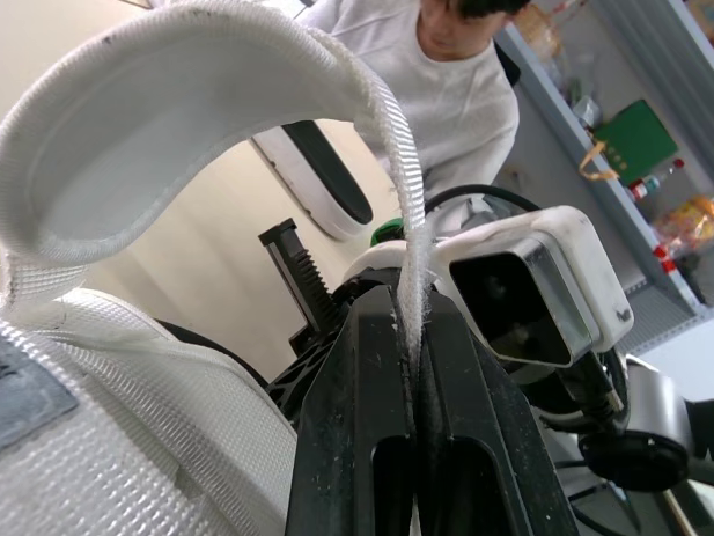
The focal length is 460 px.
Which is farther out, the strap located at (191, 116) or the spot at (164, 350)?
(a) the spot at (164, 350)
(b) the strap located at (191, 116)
(a)

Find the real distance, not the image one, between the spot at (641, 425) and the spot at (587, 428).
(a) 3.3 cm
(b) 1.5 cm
(a)

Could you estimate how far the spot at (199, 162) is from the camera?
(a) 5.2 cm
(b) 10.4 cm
(b)

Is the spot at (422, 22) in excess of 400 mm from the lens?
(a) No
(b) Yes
(b)

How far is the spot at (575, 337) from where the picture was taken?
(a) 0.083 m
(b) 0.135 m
(b)

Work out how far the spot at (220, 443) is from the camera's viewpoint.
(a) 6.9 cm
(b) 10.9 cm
(b)

